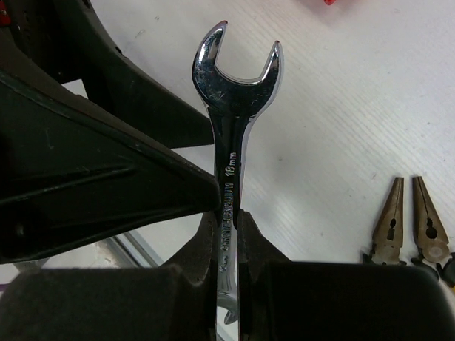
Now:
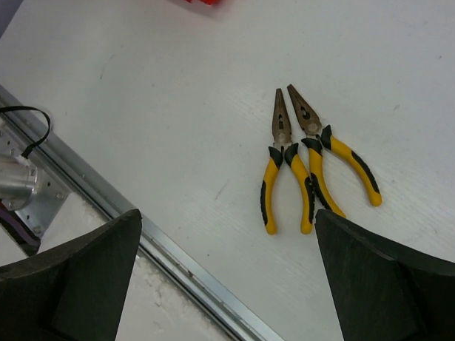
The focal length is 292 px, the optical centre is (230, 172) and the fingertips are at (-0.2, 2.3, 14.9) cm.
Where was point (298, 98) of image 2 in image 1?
[428, 204]
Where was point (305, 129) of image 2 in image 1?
[424, 250]
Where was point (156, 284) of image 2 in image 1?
out of view
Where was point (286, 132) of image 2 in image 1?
[396, 245]
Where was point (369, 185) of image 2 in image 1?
out of view
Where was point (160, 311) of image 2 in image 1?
out of view
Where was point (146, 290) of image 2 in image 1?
out of view
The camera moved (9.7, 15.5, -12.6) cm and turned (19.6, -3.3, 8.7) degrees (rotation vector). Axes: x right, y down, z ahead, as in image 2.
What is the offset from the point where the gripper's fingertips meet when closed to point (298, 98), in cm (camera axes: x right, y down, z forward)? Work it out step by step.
Match in image 1: (428, 204)
Lens distortion: small
With the camera's turn undone = (428, 204) rotated by (-19.6, 3.3, -8.7) degrees = (483, 279)
Shift in x = 483 − 298 = 185 px
Pixels from centre = 483 − 230 = 253 px
Depth = (focal length × move right − pixels from centre × move ahead) / shift = (292 × 9.7 − 253 × (-12.6)) / 185 = (2832.4 − (-3187.8)) / 185 = 6020.2 / 185 = 32.5 cm
Right of the camera ≈ 7.6 cm
Down from the camera ≈ -8.4 cm
Offset = (right, down, depth) − fingertips = (7.6, -8.4, 32.5) − (-0.2, 2.3, 14.9) = (7.8, -10.7, 17.6) cm
Between the fingers? no
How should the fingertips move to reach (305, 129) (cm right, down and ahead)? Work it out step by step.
Match in image 1: (424, 250)
Lens distortion: small
With the camera's turn undone = (424, 250) rotated by (-19.6, 3.3, -8.7) degrees = (503, 339)
Shift in y = 339 − 129 = 210 px
Pixels from centre = 339 − 172 = 167 px
Depth = (focal length × move down − pixels from centre × move ahead) / shift = (292 × 15.5 − 167 × (-12.6)) / 210 = (4526 − (-2104.2)) / 210 = 6630.2 / 210 = 31.6 cm
Right of the camera ≈ 8.2 cm
Down from the camera ≈ -4.8 cm
Offset = (right, down, depth) − fingertips = (8.2, -4.8, 31.6) − (-0.2, 2.3, 14.9) = (8.4, -7.1, 16.7) cm
Between the fingers? no
